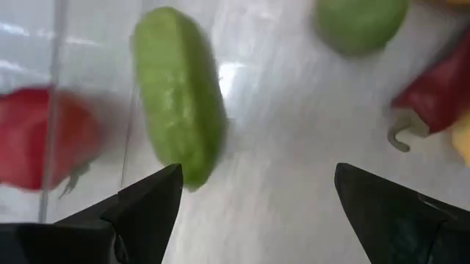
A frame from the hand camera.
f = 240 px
- To tow the red fruit seen at [45, 139] toward the nearer side edge of the picture, do you pull it right?
Options: no | yes
- no
- Were the wrist camera rolled upside down about its lens axis, would the cucumber seen at [178, 95] show up to the right or left of the red fruit seen at [45, 139]?
Options: right | left
- left
- If a gradient fades the image to black at its bottom edge, which of the cucumber seen at [178, 95] or the red fruit seen at [45, 139] would be dimmed more?
Options: the cucumber | the red fruit
- the red fruit
- If the screen darkens row by row starting at the top, which of the red fruit seen at [45, 139] or the cucumber seen at [178, 95] goes dark first?
Options: the red fruit | the cucumber
- the cucumber
- Would it be wrong to say the gripper is to the right of the cucumber seen at [178, 95] in the wrist camera image?
Options: yes | no
- no
